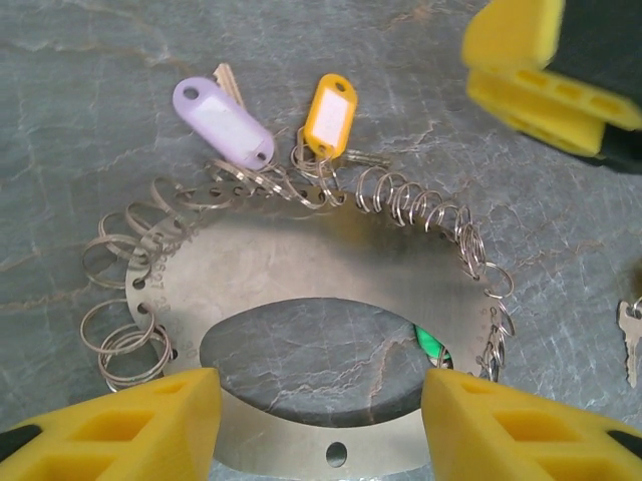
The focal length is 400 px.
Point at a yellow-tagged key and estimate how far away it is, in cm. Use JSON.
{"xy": [326, 129], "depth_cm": 18.4}
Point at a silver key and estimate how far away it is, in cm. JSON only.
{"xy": [629, 316], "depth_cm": 25.9}
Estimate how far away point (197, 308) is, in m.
0.15
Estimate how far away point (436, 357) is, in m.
0.19
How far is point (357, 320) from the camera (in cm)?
17.9
